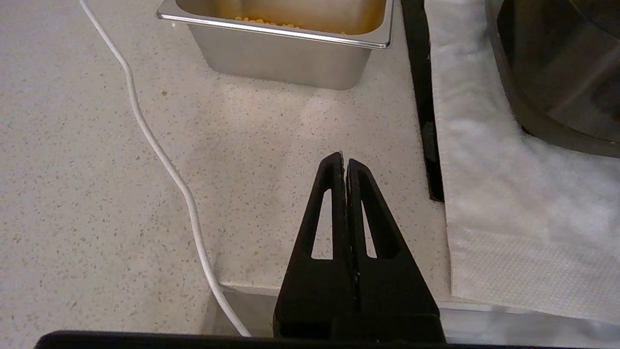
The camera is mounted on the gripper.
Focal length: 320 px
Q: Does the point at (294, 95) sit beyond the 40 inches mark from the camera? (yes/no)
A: no
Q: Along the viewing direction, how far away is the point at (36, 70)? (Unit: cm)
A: Close to 39.7 centimeters.
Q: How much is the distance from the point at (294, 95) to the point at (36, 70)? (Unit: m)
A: Just about 0.330 meters.
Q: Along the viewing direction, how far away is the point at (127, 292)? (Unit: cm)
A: Somewhere near 26.4 centimeters.
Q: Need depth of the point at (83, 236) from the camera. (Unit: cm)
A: The point at (83, 236) sits about 28.7 centimeters away.
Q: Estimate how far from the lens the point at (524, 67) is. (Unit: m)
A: The point at (524, 67) sits about 0.319 meters away.
